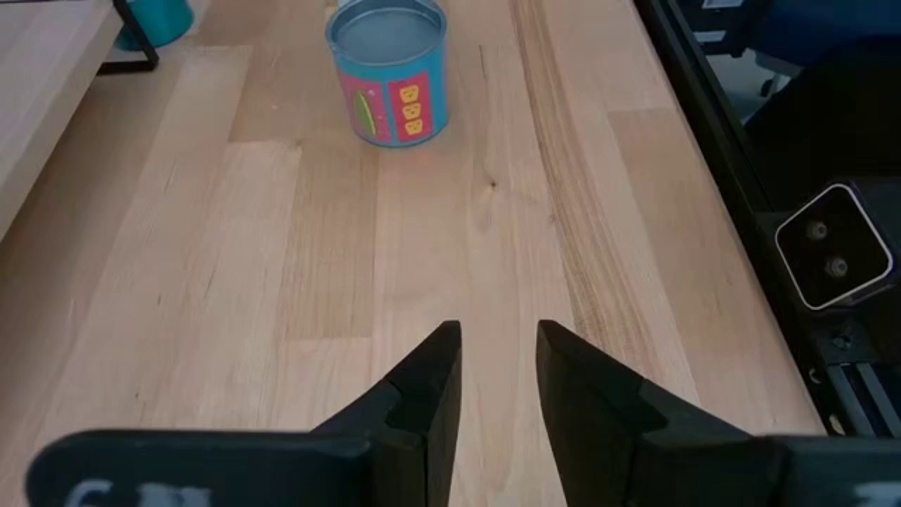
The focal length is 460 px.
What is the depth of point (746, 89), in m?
1.23
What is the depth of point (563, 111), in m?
0.28
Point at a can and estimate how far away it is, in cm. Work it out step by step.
Pixel: (383, 33)
Opposite edges: (339, 73), (444, 72)
Span in the image = sqrt((444 - 339)^2 + (73 - 72)^2) = 105 px
Physical span ≈ 5.5 cm
Depth = focal length * physical span / span in the image = 460 * 5.5 / 105 = 24.1 cm
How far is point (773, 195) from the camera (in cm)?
24.9
